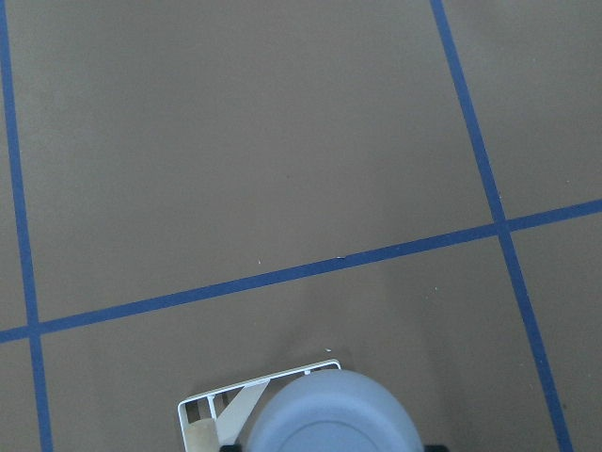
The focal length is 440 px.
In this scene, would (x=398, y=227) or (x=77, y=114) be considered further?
(x=77, y=114)

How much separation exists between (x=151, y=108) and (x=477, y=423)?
1.248ft

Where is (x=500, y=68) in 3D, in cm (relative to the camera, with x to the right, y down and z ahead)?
(17.4, -13.9, 38.0)

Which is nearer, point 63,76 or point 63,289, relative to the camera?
point 63,289

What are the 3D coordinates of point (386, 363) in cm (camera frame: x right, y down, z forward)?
(6.8, 10.9, 35.0)

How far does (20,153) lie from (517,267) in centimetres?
44.6

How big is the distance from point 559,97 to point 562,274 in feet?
0.496

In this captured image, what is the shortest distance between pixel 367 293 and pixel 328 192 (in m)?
0.091

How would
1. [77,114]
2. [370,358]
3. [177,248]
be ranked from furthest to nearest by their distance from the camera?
[77,114] > [177,248] > [370,358]

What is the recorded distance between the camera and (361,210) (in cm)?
37.0

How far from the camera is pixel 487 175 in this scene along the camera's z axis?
368 mm

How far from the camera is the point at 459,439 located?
0.338m

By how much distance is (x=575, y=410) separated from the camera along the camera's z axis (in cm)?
33.7

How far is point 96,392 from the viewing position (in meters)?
0.361

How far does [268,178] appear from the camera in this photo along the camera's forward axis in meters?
0.379

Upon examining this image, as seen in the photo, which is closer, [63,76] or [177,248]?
[177,248]

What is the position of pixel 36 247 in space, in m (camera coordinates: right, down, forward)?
(-0.233, 0.017, 0.383)

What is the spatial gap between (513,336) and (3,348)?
1.392ft

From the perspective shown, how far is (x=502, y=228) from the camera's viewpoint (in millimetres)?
360

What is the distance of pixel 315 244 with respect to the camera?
0.368m

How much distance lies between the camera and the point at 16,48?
0.413 meters

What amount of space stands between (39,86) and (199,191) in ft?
0.611

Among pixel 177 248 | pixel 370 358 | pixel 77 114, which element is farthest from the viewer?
pixel 77 114
